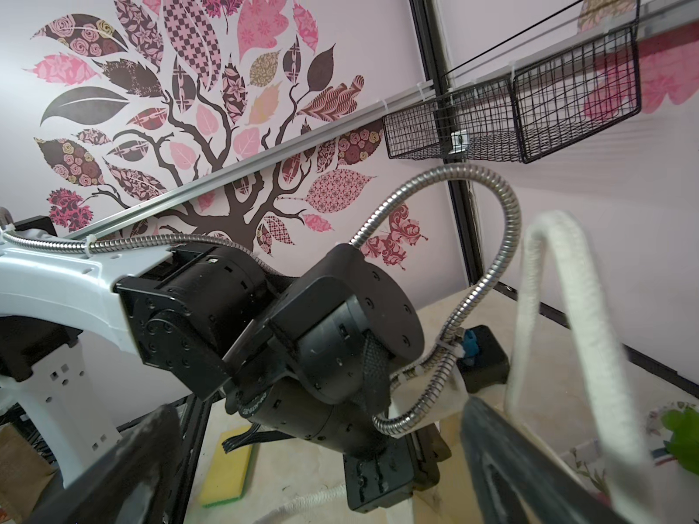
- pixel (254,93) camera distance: 58.3 cm
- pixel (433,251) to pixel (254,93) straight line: 55.1 cm
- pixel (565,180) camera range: 51.5 cm
